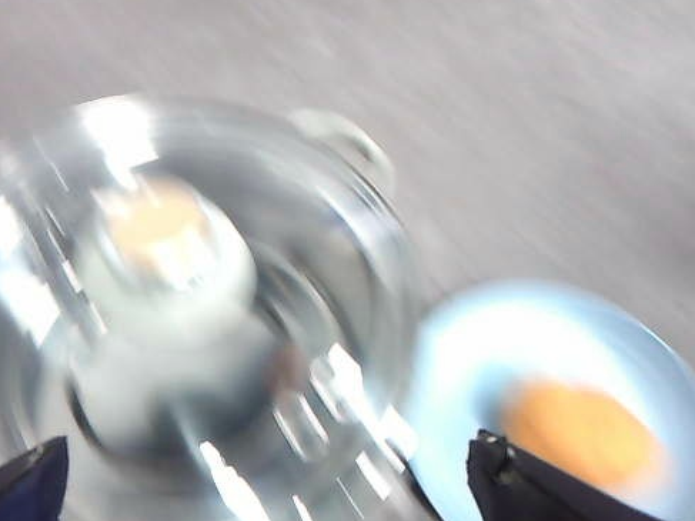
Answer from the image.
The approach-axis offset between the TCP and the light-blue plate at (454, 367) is 27.9 cm.
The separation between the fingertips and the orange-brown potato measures 29.8 cm.
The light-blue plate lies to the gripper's right.
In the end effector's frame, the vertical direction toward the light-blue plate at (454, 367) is down.
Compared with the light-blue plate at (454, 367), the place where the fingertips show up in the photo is lower.
